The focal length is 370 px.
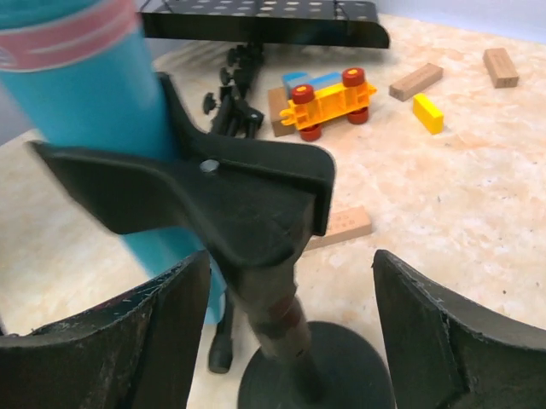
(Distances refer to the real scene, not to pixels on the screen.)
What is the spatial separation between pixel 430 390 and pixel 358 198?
0.298 m

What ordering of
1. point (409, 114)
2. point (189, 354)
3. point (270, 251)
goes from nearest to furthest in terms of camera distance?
point (270, 251) < point (189, 354) < point (409, 114)

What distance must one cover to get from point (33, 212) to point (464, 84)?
0.566m

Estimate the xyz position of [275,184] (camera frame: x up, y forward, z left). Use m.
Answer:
(0.005, 0.093, -0.001)

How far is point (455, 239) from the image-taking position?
31.8cm

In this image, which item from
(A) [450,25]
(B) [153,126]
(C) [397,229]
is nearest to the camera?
(B) [153,126]

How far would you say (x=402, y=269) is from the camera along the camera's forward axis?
115mm

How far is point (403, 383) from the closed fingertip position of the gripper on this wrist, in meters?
0.062

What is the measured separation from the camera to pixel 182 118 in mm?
103

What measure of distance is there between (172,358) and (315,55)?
0.574 meters

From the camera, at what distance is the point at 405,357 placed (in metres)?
0.104

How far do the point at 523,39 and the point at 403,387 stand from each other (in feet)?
1.960

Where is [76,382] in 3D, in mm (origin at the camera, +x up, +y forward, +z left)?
(-29, 62, 32)

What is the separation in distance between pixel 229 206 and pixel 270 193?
10 millimetres

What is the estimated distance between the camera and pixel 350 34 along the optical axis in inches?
19.62

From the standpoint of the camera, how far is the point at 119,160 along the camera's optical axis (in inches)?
3.74

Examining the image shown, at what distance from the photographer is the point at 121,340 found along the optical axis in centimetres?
7.6

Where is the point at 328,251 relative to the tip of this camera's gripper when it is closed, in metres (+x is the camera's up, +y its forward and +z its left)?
(-0.022, 0.190, -0.043)

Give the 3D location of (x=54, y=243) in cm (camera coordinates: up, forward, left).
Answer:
(-4.3, 42.4, 24.0)

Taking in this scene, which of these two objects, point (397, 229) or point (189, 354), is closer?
point (189, 354)

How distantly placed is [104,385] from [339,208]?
318mm

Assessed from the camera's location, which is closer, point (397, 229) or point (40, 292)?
point (397, 229)

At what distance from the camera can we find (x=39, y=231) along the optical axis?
1.456ft

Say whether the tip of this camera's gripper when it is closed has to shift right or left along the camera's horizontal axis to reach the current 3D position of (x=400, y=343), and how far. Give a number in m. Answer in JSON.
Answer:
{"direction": "right", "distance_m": 0.031}

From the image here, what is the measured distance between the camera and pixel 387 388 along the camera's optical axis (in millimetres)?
244

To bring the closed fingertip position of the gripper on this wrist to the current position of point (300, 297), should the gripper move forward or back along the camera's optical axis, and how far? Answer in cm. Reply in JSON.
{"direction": "forward", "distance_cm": 16.5}

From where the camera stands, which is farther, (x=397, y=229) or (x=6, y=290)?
(x=6, y=290)
